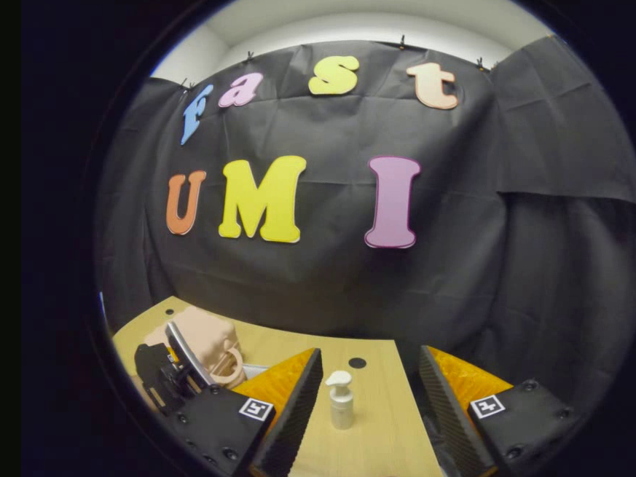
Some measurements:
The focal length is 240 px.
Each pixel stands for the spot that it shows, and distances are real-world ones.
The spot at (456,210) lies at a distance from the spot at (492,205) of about 156mm.
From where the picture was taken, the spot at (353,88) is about 714mm away.
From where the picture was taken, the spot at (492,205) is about 683mm away.
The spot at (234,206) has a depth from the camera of 813mm.
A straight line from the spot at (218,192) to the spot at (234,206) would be 123mm long.
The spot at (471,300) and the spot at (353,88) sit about 992mm from each other.
